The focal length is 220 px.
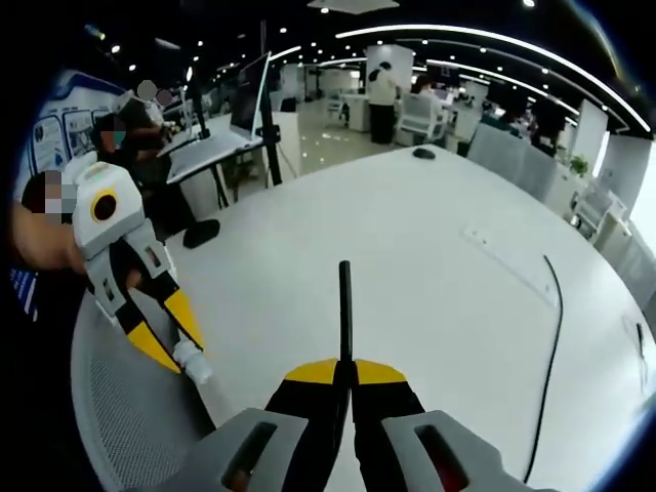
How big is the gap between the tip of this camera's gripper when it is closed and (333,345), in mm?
162

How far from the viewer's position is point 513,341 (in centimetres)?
25.2

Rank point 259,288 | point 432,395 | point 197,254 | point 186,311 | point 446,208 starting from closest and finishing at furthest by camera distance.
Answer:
1. point 186,311
2. point 432,395
3. point 259,288
4. point 197,254
5. point 446,208

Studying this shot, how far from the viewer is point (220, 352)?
0.26m

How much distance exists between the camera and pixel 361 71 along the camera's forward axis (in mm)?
3724

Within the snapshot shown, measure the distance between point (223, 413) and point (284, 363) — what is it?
11.5 cm

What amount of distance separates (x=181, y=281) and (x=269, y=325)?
0.22 m

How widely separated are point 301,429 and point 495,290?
0.42m

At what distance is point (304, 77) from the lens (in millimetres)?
4021

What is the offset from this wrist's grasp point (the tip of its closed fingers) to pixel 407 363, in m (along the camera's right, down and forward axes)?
(0.088, 0.082, 0.127)

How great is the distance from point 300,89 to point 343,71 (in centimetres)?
118.1

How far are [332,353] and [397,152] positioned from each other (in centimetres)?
83.3

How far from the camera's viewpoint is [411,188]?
1.927 feet

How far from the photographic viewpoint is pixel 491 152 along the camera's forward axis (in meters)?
0.76

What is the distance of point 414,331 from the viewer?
286 mm

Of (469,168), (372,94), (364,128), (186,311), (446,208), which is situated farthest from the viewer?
(364,128)

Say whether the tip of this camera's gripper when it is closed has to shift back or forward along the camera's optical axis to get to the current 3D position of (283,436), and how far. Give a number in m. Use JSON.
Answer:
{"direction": "back", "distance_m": 0.082}

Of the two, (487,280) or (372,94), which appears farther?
(372,94)

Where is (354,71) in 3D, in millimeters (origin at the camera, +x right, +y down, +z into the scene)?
(392, -4501, 3871)

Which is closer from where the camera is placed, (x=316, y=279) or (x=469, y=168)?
(x=316, y=279)

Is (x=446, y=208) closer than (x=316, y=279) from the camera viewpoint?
No

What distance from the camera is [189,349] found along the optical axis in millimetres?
119

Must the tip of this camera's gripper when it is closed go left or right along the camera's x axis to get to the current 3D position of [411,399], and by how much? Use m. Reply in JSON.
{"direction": "right", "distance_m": 0.023}

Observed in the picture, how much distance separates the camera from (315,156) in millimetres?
2738

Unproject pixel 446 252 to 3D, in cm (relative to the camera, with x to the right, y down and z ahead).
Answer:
(21.8, -0.5, 39.9)

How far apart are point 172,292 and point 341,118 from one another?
4.66 m

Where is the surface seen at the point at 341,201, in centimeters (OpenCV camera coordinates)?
(0.9, -13.3, 52.6)
